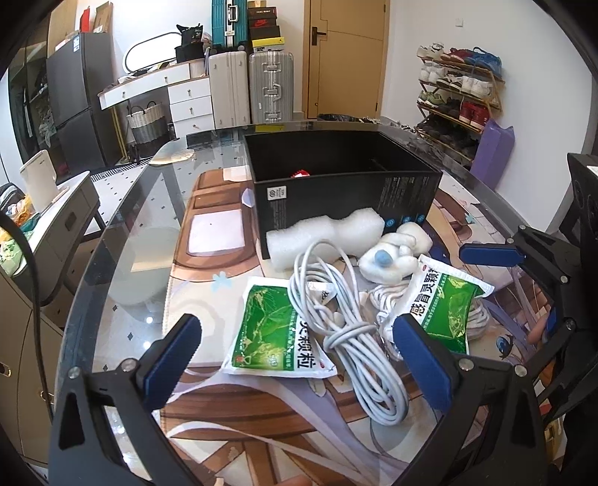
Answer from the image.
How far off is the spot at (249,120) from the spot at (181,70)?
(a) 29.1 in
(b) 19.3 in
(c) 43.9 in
(a)
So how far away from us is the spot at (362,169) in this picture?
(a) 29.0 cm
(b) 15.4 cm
(a)
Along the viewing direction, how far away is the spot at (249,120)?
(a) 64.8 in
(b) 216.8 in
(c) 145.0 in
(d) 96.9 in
(a)
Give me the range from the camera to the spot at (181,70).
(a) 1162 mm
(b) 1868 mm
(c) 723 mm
(a)
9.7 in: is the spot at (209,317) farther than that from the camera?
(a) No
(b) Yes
(a)
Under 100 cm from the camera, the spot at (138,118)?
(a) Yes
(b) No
(b)
